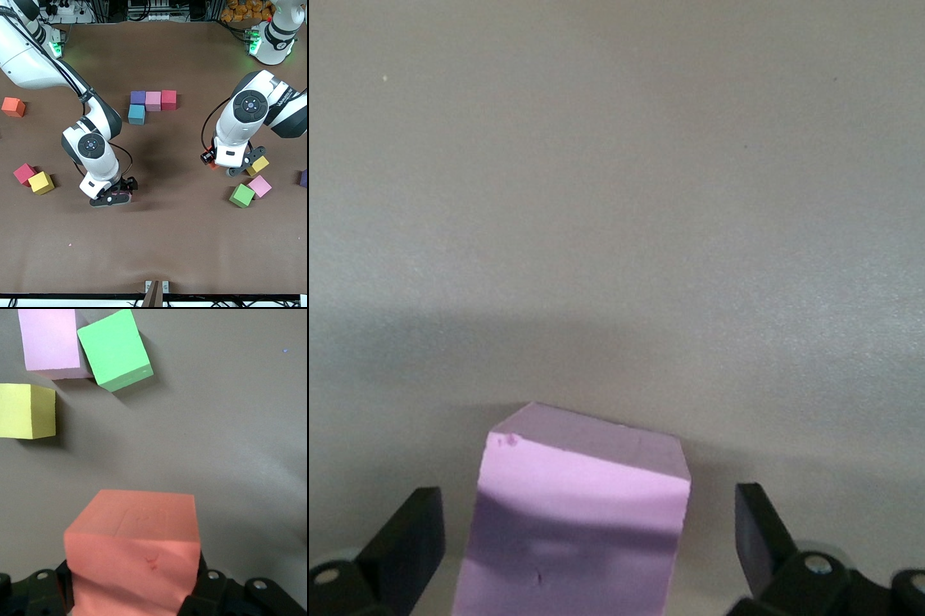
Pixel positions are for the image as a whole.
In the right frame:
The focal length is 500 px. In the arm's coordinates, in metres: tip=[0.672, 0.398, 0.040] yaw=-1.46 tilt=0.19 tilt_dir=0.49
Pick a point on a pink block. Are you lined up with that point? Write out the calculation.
Pink block: at (576, 527)
Going straight down, the gripper lands at: (591, 490)
Error right in the picture: about -0.003 m
Error up in the picture: about -0.007 m
Picture right, in the arm's axes = (cos(yaw), sin(yaw)) = (cos(-1.46), sin(-1.46)) = (0.111, -0.994)
Picture up, in the arm's axes = (-sin(yaw), cos(yaw)) = (0.994, 0.111)
Move = error right * picture right + error up * picture up = -0.003 * (0.111, -0.994) + (-0.007) * (0.994, 0.111) = (-0.007, 0.002) m
Target = tip + move = (0.672, 0.398) + (-0.007, 0.002) = (0.665, 0.400) m
Distance to move = sqrt((-0.007)^2 + 0.002^2) = 0.007 m
Lined up (within 0.02 m)? 0.007 < 0.02, so yes
